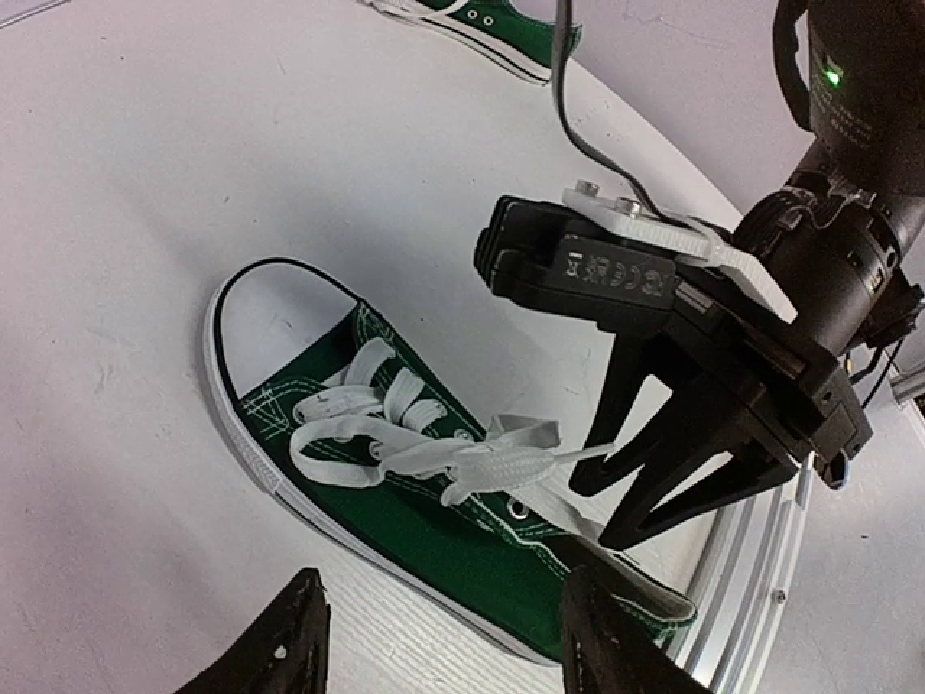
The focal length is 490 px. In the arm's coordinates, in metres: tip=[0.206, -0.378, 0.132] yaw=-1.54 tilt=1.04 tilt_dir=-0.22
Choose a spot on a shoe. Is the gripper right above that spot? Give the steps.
Shoe: at (341, 422)
Spot straight below the gripper: (337, 593)
Offset right in the image ≈ -0.013 m
Offset up in the image ≈ 0.061 m
Image right, in the arm's axes = (cos(yaw), sin(yaw)) = (cos(-1.54), sin(-1.54)) = (0.031, -1.000)
Image up, in the arm's axes = (-sin(yaw), cos(yaw)) = (1.000, 0.031)
Move = offset right × image right + offset up × image up = -0.013 × (0.031, -1.000) + 0.061 × (1.000, 0.031) = (0.061, 0.015) m
Target = tip + move = (0.206, -0.378) + (0.061, 0.015) = (0.267, -0.363) m
Length of the move = √(0.061² + 0.015²) = 0.063 m
Lined up (within 0.02 m)? 0.063 ≥ 0.02, so no
